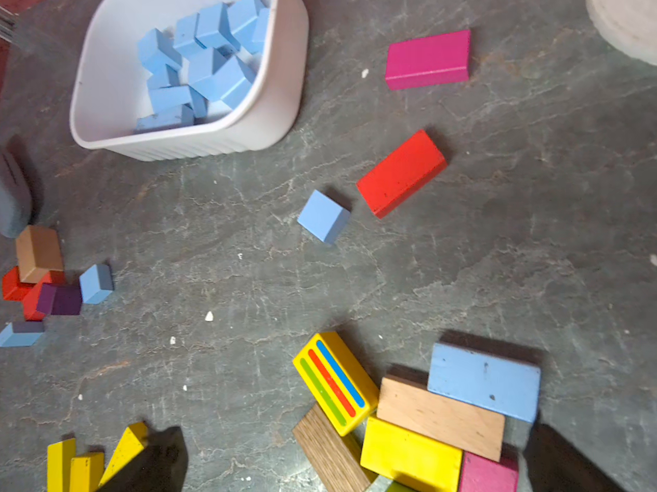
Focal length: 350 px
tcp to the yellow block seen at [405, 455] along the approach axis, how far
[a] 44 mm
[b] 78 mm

b

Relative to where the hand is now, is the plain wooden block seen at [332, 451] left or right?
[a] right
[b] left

b

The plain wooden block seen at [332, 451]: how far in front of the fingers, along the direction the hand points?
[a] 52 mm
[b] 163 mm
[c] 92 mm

c

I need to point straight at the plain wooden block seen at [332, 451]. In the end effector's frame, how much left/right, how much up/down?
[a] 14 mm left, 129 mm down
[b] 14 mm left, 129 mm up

a

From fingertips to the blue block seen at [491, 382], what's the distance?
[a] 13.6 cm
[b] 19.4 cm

a

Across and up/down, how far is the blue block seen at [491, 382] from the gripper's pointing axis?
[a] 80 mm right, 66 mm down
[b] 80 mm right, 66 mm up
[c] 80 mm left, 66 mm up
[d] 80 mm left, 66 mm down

a

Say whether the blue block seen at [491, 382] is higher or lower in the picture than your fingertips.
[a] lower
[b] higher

b

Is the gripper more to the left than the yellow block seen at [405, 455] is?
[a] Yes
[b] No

a

